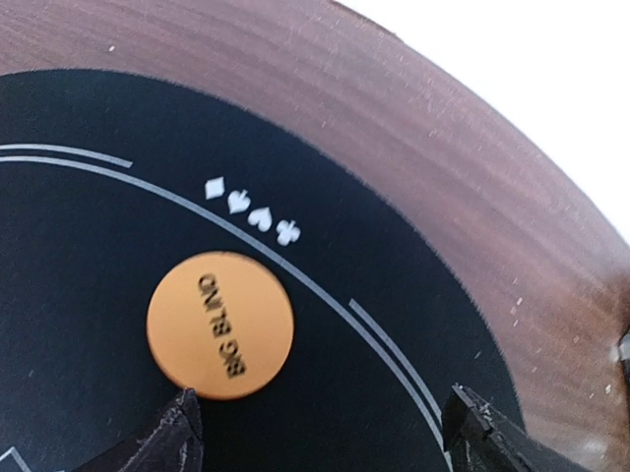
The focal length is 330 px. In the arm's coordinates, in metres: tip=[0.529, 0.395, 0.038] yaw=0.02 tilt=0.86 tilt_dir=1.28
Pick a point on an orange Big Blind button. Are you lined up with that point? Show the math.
Orange Big Blind button: pixel (220, 322)
Spot straight below the gripper: (309, 406)
Offset right in the picture ≈ -0.031 m
Offset up in the picture ≈ 0.029 m
Picture right, in the arm's axes = (cos(yaw), sin(yaw)) = (cos(0.02), sin(0.02)) = (1.000, 0.020)
Picture up, in the arm's axes = (-sin(yaw), cos(yaw)) = (-0.020, 1.000)
Move = offset right × picture right + offset up × picture up = -0.031 × (1.000, 0.020) + 0.029 × (-0.020, 1.000) = (-0.032, 0.028) m
New position = tip + move = (0.529, 0.395) + (-0.032, 0.028) = (0.497, 0.423) m
Length of the move = √((-0.032)² + 0.028²) = 0.043 m
Lined up (within 0.02 m)? 0.043 ≥ 0.02, so no
